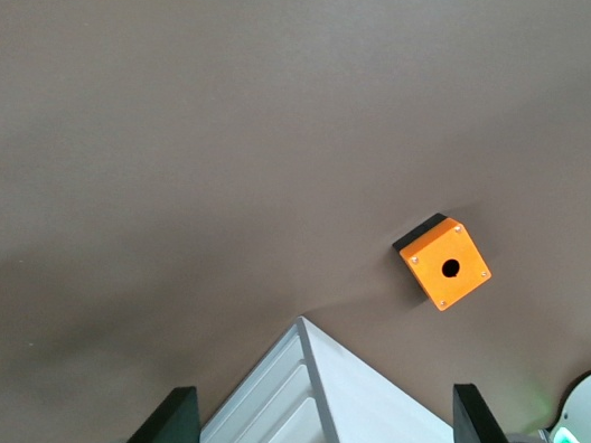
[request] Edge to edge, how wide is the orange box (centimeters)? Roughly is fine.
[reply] 7
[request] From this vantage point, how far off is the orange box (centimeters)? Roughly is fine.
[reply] 47
